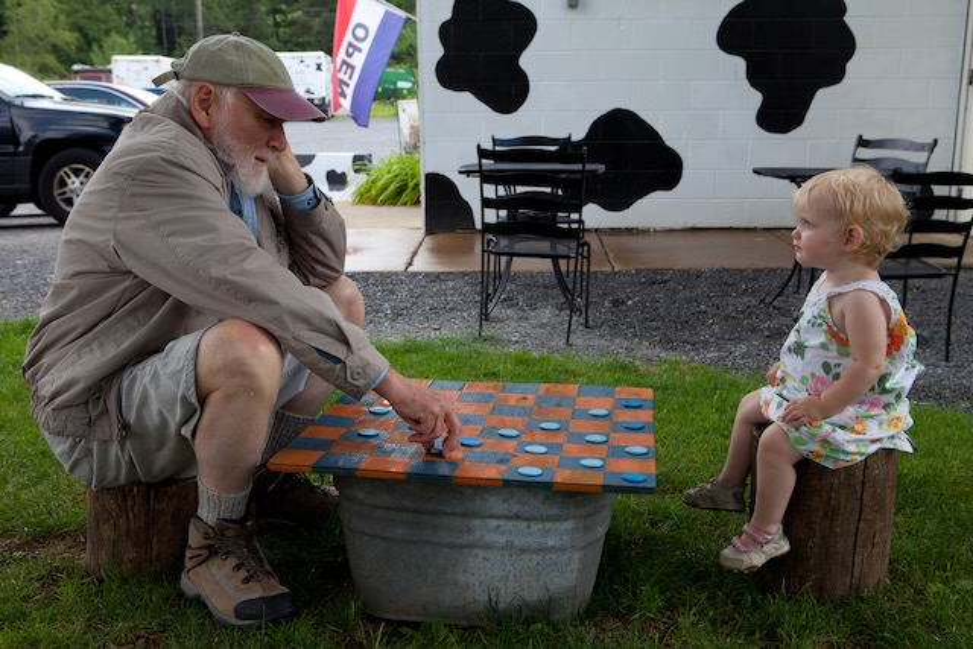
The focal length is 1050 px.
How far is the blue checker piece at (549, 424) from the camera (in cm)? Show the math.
Endpoints: (527, 424), (565, 426)
Actual span ≈ 9.7 cm
Apparent span = √((565 − 527)² + (426 − 424)²) = 38 px
Distance = focal length × actual span ÷ apparent span = 1050 × 9.7 ÷ 38 = 268.0 cm
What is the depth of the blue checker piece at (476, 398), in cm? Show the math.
Endpoints: (458, 397), (496, 398)
Actual span ≈ 10.4 cm
Apparent span = √((496 − 458)² + (398 − 397)²) = 38 px
Distance = focal length × actual span ÷ apparent span = 1050 × 10.4 ÷ 38 = 287.4 cm
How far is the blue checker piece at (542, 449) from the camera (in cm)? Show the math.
Endpoints: (517, 448), (562, 449)
Actual span ≈ 10.9 cm
Apparent span = √((562 − 517)² + (449 − 448)²) = 45 px
Distance = focal length × actual span ÷ apparent span = 1050 × 10.9 ÷ 45 = 254.3 cm
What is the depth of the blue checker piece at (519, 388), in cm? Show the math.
Endpoints: (503, 388), (538, 389)
Actual span ≈ 10.2 cm
Apparent span = √((538 − 503)² + (389 − 388)²) = 35 px
Distance = focal length × actual span ÷ apparent span = 1050 × 10.2 ÷ 35 = 306.0 cm
